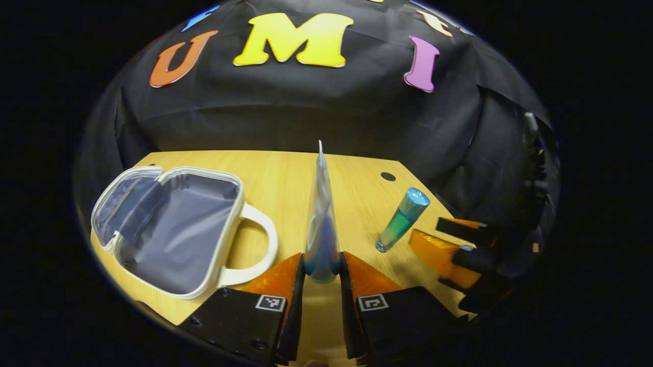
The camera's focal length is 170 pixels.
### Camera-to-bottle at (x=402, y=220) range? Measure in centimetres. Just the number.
20.7

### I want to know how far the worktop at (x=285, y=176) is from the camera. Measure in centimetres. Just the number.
42.1

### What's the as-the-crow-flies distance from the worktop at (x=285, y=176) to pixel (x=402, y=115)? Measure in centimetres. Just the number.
47.3

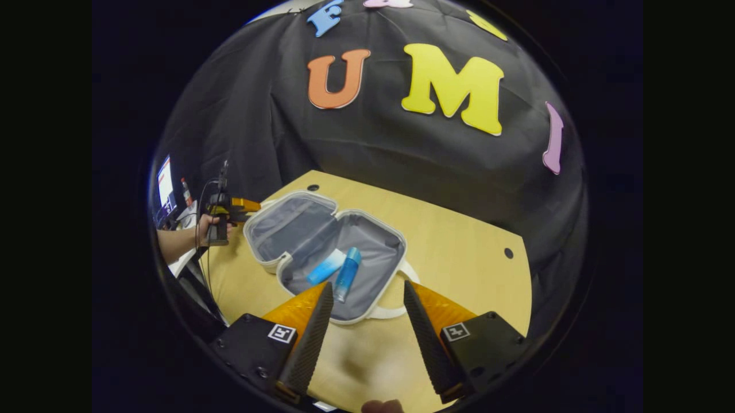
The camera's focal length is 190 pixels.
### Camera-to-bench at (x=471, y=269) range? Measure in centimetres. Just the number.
46.8

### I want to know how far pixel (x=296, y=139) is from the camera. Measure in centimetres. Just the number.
70.3

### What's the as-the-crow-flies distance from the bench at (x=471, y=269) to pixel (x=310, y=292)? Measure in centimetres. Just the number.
49.7

